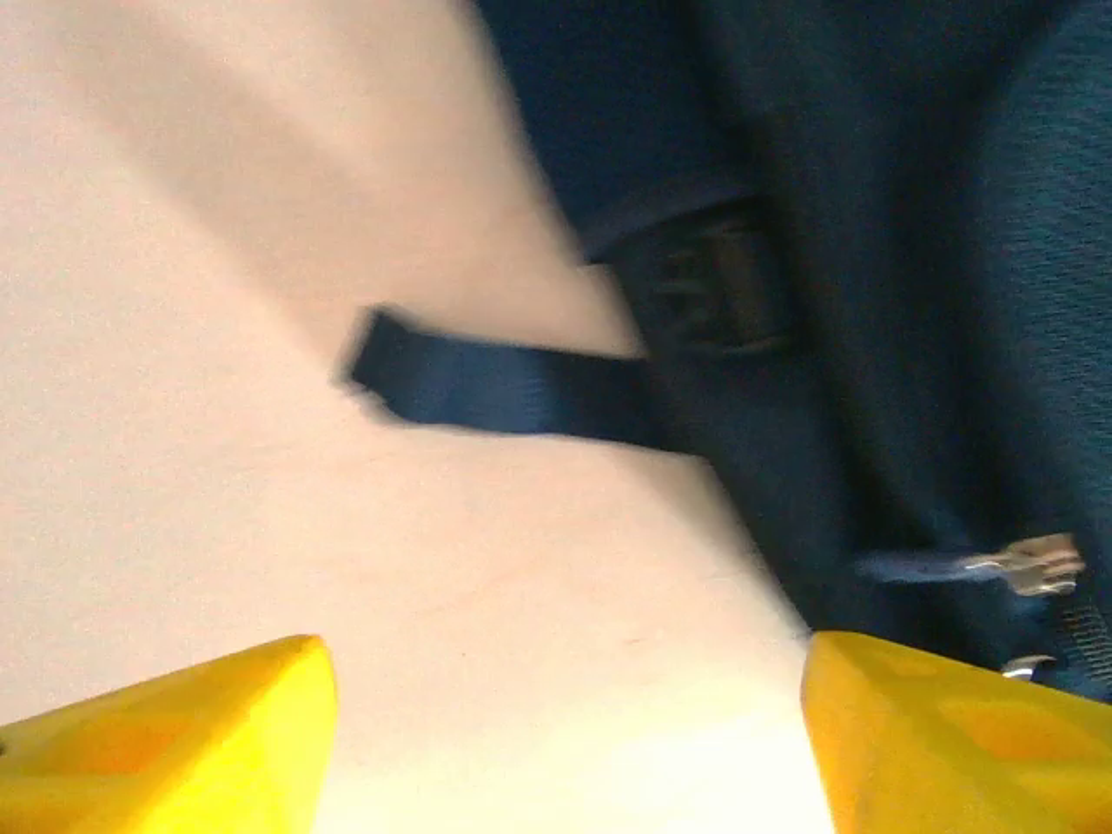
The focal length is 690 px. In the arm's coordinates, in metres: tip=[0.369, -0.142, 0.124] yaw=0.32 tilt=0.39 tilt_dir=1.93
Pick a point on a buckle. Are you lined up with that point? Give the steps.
Buckle: pixel (713, 287)
Going straight down, the gripper lands at: (573, 515)
Error right in the picture ≈ 0.033 m
Error up in the picture ≈ 0.060 m
Picture right, in the arm's axes = (cos(yaw), sin(yaw)) = (cos(0.32), sin(0.32)) = (0.949, 0.315)
Picture up, in the arm's axes = (-sin(yaw), cos(yaw)) = (-0.315, 0.949)
Move = error right × picture right + error up × picture up = 0.033 × (0.949, 0.315) + 0.060 × (-0.315, 0.949) = (0.012, 0.067) m
Goal = tip + move = (0.369, -0.142) + (0.012, 0.067) = (0.381, -0.075) m
Distance to move = √(0.012² + 0.067²) = 0.068 m
Lined up (within 0.02 m)? 0.068 ≥ 0.02, so no
